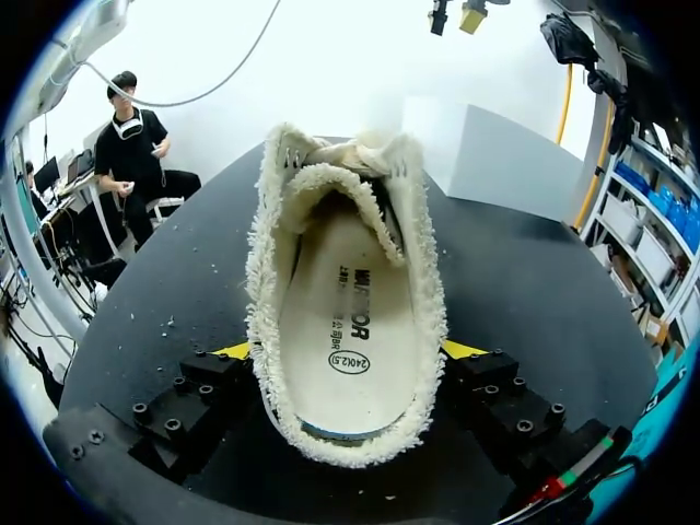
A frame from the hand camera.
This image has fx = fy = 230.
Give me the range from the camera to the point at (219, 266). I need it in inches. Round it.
7 inches
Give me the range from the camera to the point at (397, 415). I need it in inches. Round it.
3 inches
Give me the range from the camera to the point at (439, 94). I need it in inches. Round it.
39 inches
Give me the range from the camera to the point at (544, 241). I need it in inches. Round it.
10 inches
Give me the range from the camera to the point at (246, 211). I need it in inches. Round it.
9 inches
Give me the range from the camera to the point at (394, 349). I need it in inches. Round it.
4 inches
